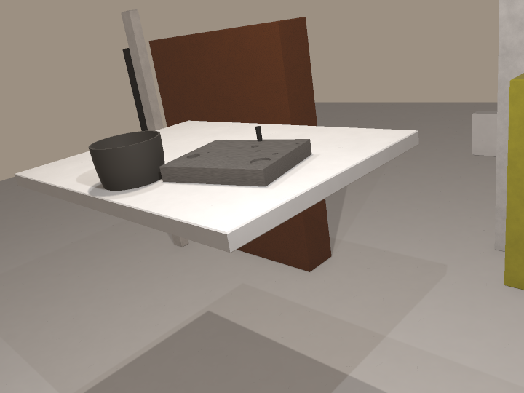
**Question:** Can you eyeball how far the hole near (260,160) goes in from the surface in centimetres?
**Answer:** 0.4cm.

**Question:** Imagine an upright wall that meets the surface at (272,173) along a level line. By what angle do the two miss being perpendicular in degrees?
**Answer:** 90°.

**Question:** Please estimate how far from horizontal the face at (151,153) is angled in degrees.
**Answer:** 87°.

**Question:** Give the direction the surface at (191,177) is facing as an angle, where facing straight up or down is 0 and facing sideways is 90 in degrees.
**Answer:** 90°.

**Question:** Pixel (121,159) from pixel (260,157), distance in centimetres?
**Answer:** 24.1cm.

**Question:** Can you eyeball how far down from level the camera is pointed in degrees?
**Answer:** 20°.

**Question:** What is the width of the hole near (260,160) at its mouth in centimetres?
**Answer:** 3.5cm.

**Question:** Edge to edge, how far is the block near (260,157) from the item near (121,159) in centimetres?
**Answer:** 1.1cm.

